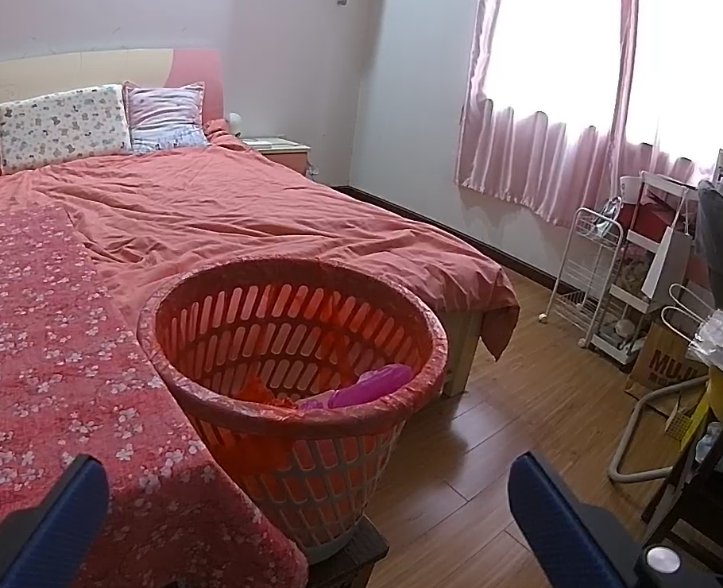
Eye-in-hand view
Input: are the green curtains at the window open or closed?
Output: The curtains are pink, and partly open.
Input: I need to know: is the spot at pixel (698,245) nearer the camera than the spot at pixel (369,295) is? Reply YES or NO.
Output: NO
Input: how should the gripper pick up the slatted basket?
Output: Grip it by the rim and lift slowly, keeping it upright so the contents don't spill.
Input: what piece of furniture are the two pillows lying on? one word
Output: bed
